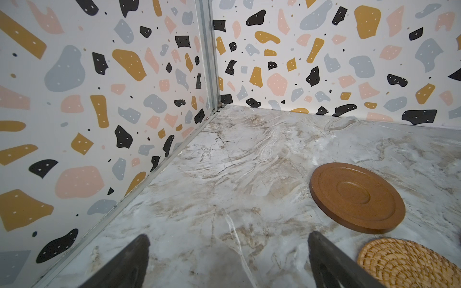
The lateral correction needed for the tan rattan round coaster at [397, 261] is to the right.
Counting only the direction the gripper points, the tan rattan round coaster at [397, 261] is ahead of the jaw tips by 3.9 centimetres.
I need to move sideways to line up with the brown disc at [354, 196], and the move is 18.2 centimetres right.
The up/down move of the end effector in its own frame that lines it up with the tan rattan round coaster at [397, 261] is 8.2 centimetres down.
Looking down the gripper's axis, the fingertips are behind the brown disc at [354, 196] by 11.5 centimetres.
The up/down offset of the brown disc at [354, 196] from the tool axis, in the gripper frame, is 6.8 centimetres down.
